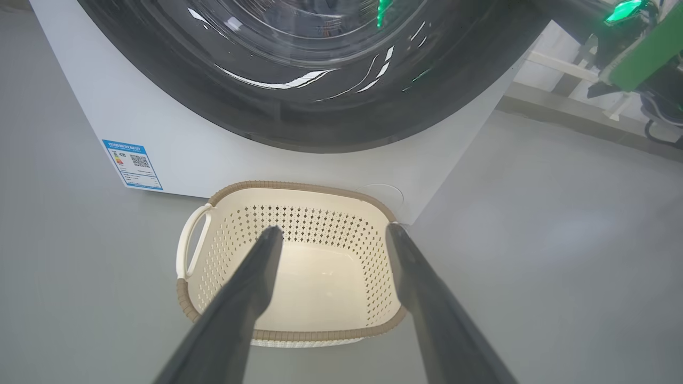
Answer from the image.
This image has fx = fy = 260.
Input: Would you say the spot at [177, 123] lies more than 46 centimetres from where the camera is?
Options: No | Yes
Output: No
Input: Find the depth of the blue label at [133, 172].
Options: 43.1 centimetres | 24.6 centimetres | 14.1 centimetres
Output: 43.1 centimetres
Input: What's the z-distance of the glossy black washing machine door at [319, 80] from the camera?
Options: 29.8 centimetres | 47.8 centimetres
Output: 29.8 centimetres
